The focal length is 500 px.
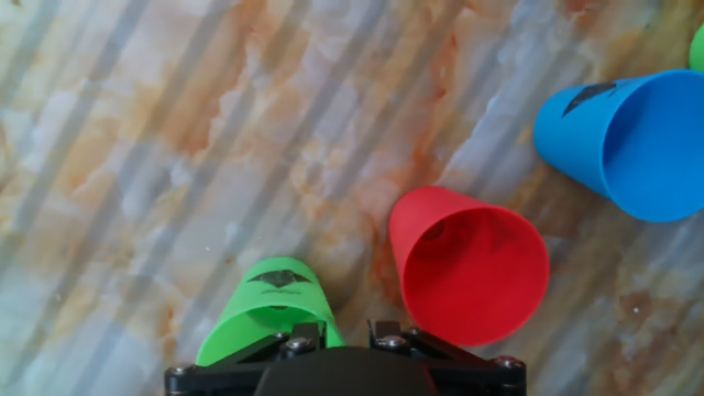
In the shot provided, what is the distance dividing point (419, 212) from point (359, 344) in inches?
5.11

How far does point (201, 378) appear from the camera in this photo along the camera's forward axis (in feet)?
0.384

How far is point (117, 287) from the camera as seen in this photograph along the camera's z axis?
1.049 ft

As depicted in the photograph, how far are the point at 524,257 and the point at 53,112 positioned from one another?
0.280 metres

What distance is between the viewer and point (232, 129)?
30.6 centimetres

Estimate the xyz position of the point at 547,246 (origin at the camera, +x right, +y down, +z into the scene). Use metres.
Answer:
(0.134, 0.037, 0.348)

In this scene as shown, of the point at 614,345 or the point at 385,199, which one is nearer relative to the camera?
the point at 385,199

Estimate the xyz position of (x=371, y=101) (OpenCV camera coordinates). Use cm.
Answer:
(1.0, -5.8, 31.3)

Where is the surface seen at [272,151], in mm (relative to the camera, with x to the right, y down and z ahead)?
(-52, -27, 312)

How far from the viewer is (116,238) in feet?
1.026

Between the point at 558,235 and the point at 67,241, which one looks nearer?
the point at 67,241

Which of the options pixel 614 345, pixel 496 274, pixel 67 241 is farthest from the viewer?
pixel 614 345

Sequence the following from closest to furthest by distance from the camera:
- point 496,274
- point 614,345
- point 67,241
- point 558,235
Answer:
point 496,274 → point 67,241 → point 558,235 → point 614,345

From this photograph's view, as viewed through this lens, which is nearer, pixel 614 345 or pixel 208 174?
pixel 208 174

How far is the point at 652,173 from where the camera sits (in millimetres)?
289

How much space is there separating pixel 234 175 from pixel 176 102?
55 mm

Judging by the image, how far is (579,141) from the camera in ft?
0.862

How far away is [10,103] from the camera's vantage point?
28.8 centimetres

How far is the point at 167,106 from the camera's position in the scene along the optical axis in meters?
0.299

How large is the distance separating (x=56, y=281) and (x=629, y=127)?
373 millimetres

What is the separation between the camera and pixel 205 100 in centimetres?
30.1

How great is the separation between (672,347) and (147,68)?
0.421 m

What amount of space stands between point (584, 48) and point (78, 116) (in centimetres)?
31.5
